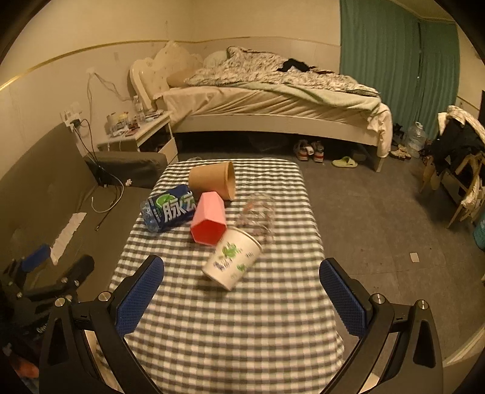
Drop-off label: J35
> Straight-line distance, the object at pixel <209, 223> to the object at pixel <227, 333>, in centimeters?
18.1
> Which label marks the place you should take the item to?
J35
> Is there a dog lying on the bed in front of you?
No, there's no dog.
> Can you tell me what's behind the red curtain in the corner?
The curtain is green, and I can't see behind it.
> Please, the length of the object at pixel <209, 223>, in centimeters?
10.1
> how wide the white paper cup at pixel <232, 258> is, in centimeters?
5.7
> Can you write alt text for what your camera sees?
Several small items stand on a checkered tablecloth between gripper fingers, with an unmade bed in the background.
